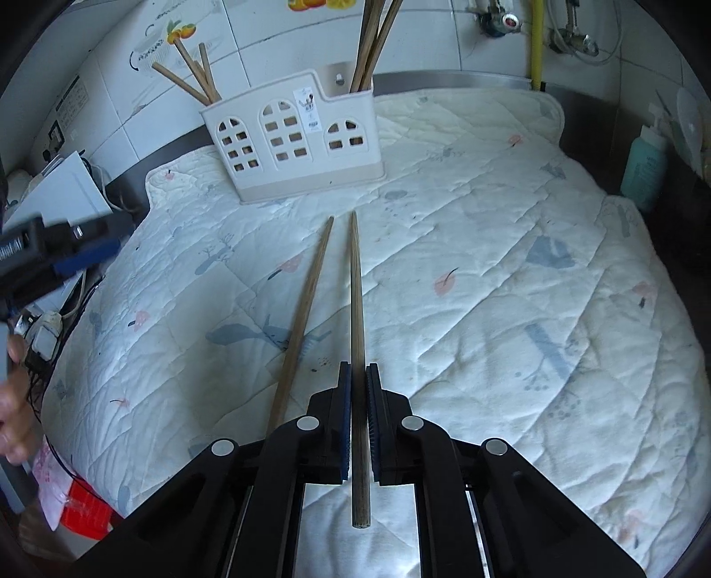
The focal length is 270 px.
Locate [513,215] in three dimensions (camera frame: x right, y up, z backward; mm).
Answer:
(144, 78, -210)

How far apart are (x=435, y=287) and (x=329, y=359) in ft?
0.28

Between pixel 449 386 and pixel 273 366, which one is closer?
pixel 449 386

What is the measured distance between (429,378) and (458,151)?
313 millimetres

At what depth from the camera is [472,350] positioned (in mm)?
145

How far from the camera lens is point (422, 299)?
0.571 ft

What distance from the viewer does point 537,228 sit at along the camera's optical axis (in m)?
0.19

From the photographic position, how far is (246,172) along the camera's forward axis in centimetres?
28.6

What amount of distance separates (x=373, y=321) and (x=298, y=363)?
53 millimetres

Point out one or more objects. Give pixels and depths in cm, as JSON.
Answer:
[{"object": "utensil holder", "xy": [293, 138], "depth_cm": 24.8}, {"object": "chopstick", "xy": [356, 285], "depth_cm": 17.4}, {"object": "mat", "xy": [511, 276], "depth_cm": 17.0}]

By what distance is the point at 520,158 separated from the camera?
0.924 ft

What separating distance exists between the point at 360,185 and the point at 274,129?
0.377ft

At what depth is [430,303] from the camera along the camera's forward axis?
0.17 m

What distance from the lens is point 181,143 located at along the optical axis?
372mm

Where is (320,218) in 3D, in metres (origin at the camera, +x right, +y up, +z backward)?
(-0.033, 0.083, -0.259)

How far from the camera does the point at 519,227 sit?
0.652 ft

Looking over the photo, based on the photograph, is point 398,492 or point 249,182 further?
point 249,182

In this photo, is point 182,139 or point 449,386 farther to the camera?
point 182,139
